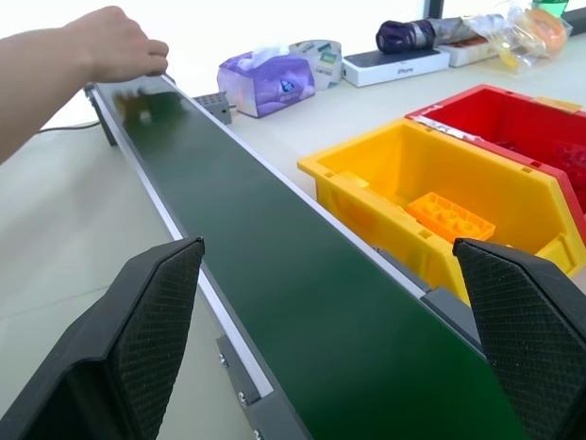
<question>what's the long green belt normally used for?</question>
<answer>moving items along</answer>
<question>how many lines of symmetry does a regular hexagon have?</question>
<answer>a regular hexagon has six lines of symmetry.</answer>
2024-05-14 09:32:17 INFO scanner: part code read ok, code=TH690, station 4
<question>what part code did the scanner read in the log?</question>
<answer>TH690</answer>
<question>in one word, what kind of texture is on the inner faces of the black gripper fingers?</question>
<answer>ridged</answer>
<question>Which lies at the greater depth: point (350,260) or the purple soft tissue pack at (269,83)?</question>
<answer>the purple soft tissue pack at (269,83)</answer>
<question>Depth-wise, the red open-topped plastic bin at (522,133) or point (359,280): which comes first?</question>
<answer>point (359,280)</answer>
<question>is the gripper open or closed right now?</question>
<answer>the gripper is open, with its two fingers spread wide apart.</answer>
